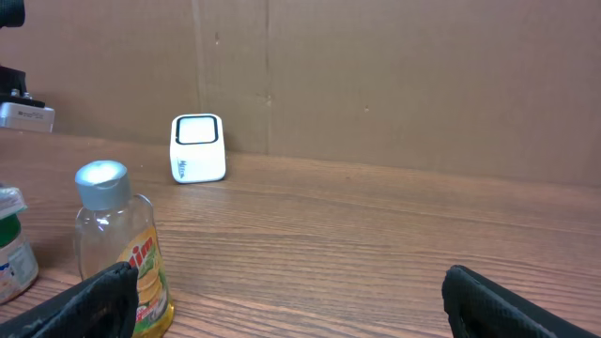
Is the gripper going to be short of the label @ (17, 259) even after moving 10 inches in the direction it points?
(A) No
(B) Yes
A
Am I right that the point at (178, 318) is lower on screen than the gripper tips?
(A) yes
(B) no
A
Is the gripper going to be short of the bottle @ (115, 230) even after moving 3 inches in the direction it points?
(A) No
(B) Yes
B
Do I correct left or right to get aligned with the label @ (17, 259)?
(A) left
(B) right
A
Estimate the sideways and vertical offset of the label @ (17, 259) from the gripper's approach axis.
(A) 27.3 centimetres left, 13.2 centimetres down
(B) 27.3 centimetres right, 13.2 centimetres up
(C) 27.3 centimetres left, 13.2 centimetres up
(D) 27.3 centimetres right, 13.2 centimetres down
A
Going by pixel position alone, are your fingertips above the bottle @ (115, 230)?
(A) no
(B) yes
A
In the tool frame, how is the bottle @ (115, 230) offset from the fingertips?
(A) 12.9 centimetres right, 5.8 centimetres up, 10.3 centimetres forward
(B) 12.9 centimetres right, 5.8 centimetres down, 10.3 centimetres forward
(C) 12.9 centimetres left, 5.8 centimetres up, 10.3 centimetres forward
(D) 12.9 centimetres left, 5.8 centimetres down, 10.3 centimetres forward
D
